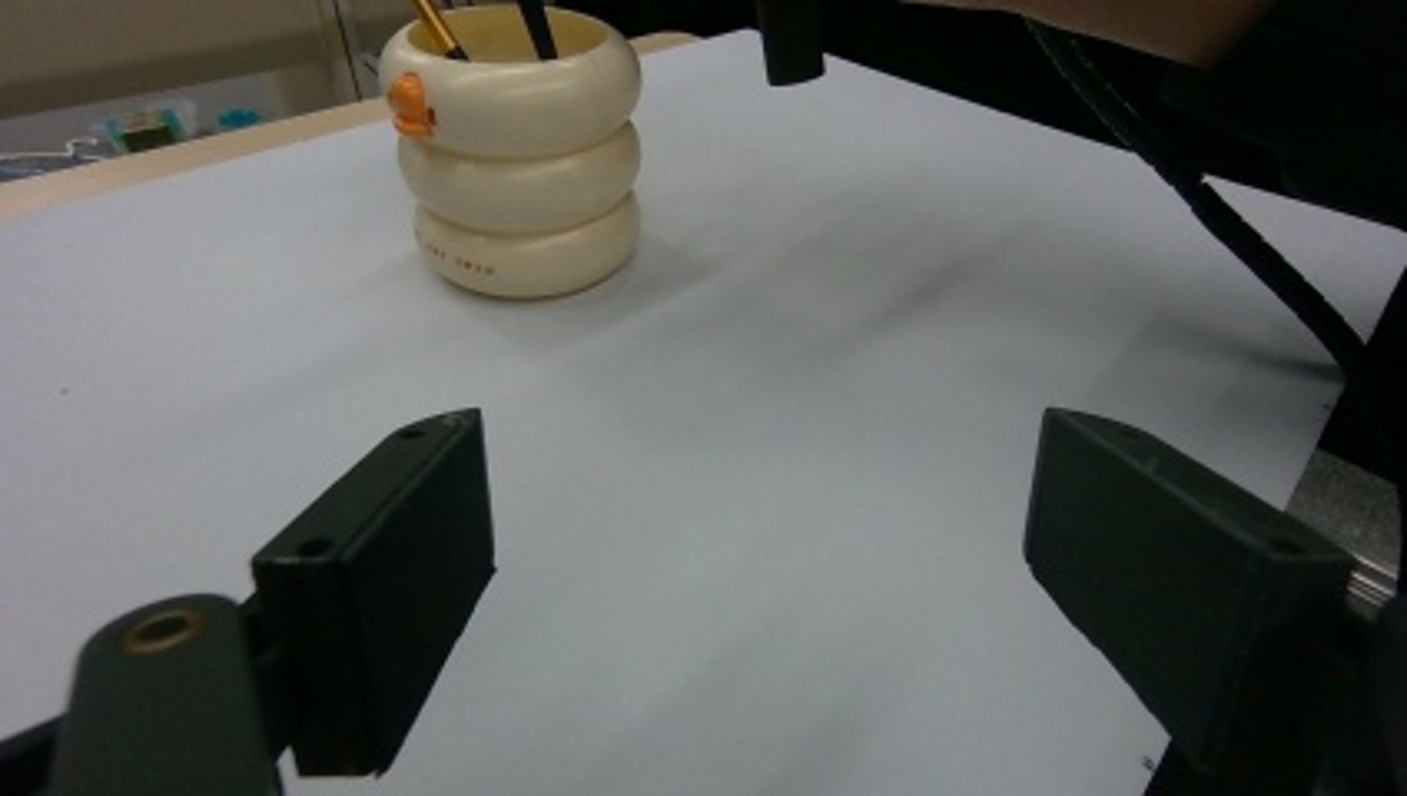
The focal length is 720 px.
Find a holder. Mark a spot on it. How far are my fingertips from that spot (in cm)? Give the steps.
Where the fingertips would meet: pixel (768, 439), depth ~ 11.2 cm
Holder: pixel (512, 150), depth ~ 26.4 cm
Ahead = object depth - fingertip depth = 26.4 - 11.2 = 15.2 cm
Right of the fingertips ~ -8.0 cm
Down from the fingertips ~ -9.7 cm
Total distance = sqrt(ahead**2 + right**2 + down**2) = sqrt(15.2**2 + (-8.0)**2 + (-9.7)**2) = 19.7 cm
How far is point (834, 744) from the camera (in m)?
0.181
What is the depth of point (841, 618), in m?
0.209
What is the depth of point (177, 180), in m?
0.384
